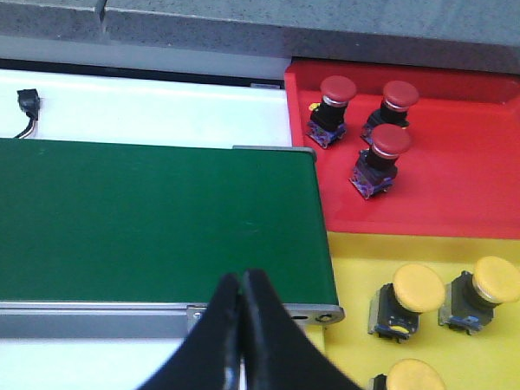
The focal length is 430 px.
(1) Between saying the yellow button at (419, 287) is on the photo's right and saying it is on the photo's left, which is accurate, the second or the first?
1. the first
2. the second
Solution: 1
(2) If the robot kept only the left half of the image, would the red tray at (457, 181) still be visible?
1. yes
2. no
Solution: 2
